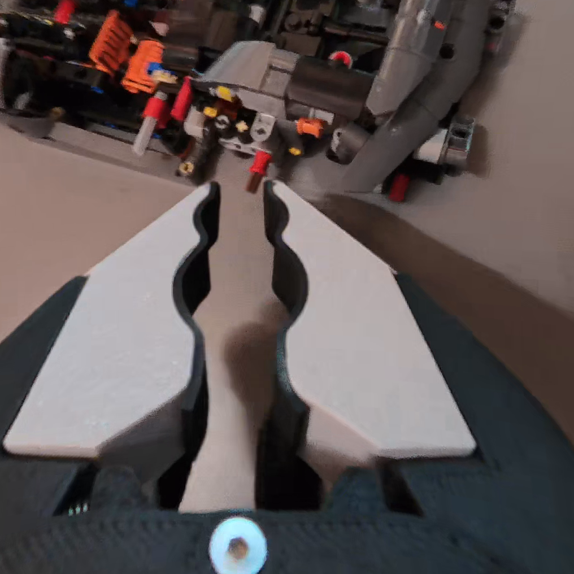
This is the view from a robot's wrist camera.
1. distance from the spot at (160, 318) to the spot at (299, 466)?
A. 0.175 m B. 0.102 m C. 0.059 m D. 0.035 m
B
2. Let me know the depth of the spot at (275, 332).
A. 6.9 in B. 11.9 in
A
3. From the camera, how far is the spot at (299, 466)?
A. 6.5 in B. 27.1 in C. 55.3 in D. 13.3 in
A
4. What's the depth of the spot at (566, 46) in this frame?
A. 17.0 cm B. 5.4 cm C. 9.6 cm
A
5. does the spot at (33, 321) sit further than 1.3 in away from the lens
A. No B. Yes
B
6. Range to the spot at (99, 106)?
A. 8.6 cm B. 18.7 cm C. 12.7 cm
B
